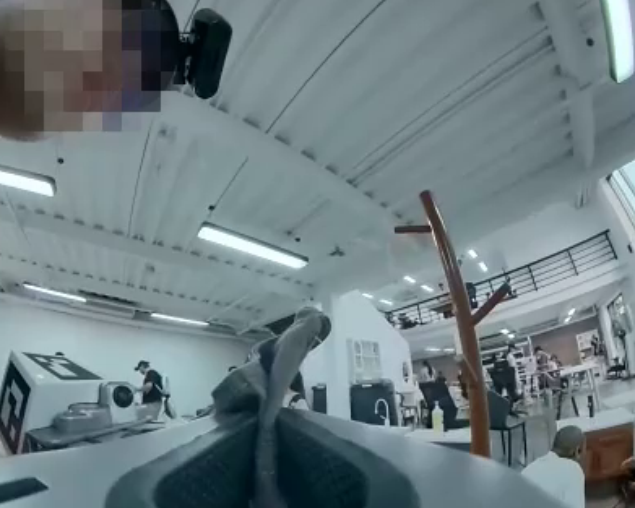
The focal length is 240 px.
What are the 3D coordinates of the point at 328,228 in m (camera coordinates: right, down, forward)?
(0.128, -0.289, 2.765)

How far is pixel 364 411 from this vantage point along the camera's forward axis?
112.95 inches

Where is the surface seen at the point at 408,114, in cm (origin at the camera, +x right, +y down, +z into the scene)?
(66.1, -99.1, 166.0)

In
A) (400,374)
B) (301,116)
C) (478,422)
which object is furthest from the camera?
(400,374)

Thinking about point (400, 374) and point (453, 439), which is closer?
point (453, 439)

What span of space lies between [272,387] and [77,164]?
8.402ft

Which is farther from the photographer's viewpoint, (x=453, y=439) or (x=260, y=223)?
(x=260, y=223)

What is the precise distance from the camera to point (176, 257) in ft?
9.280

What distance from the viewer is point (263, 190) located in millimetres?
2172

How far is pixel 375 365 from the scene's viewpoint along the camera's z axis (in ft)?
14.857

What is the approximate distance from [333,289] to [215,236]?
2148mm

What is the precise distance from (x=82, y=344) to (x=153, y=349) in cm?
133.8

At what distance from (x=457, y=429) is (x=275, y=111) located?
3.336 metres

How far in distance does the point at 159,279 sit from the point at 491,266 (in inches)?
263.66

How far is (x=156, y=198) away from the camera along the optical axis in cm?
202.9

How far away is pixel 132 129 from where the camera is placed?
1.400 meters

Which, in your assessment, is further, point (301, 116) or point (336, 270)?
point (336, 270)

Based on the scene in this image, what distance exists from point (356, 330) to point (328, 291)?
1164 mm

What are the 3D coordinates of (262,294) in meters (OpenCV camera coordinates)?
(-0.906, 0.666, 3.944)

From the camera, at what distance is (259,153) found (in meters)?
1.703

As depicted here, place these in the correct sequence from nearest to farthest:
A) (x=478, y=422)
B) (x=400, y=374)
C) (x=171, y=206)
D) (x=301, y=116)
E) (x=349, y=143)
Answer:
(x=478, y=422)
(x=301, y=116)
(x=349, y=143)
(x=171, y=206)
(x=400, y=374)

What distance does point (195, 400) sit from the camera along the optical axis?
3610mm

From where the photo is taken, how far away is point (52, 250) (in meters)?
2.298
